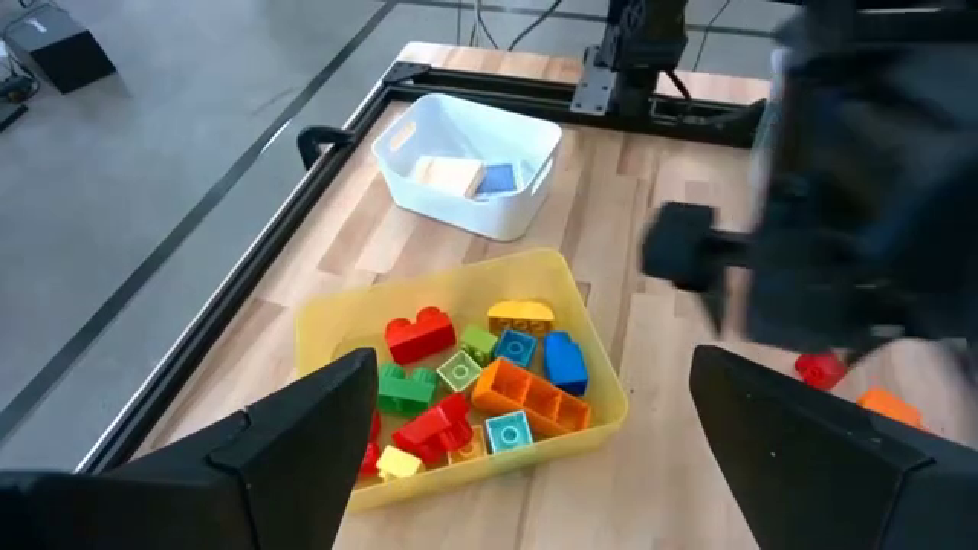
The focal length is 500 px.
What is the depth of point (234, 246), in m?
1.836
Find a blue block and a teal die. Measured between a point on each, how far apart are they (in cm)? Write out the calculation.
Blue block: pixel (566, 368), depth ≈ 43.9 cm
Teal die: pixel (508, 428), depth ≈ 39.3 cm
Difference in the image plane ≈ 6.6 cm
Depth difference = 43.9 − 39.3 = 4.6 cm
Distance = √(difference in the image plane² + depth difference²) = √(6.6² + 4.6²) = 8.0 cm
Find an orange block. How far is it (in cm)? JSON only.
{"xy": [511, 390], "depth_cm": 41.8}
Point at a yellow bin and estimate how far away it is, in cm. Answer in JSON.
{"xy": [341, 321], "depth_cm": 48.4}
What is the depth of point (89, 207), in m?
2.021
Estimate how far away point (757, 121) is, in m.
0.654
